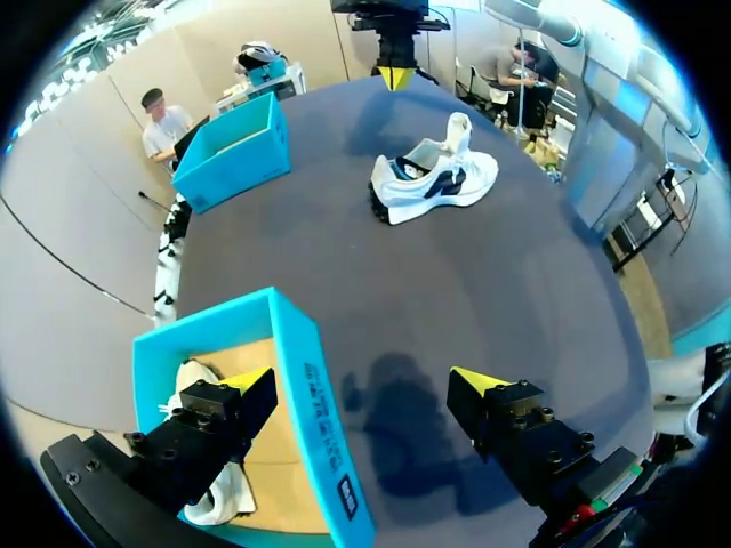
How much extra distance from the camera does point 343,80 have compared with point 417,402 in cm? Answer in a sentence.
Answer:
The depth of point 343,80 exceeds that of point 417,402 by 152.3 centimeters.
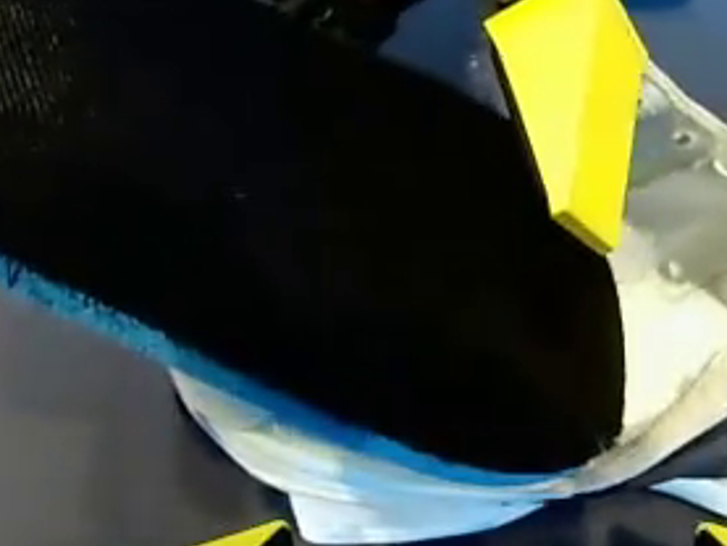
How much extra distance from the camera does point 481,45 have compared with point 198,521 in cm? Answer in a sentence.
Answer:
The depth of point 481,45 exceeds that of point 198,521 by 11.3 centimeters.
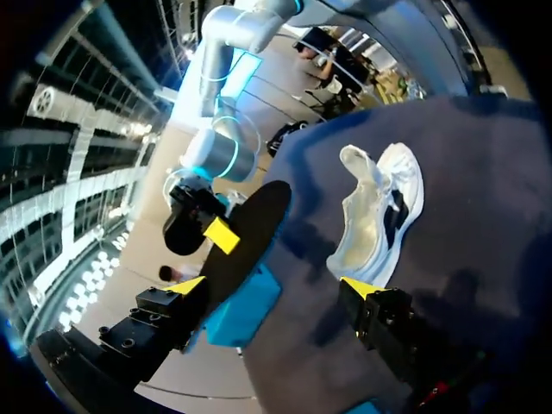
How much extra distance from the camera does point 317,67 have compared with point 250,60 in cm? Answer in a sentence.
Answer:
The depth of point 317,67 exceeds that of point 250,60 by 46.3 centimeters.
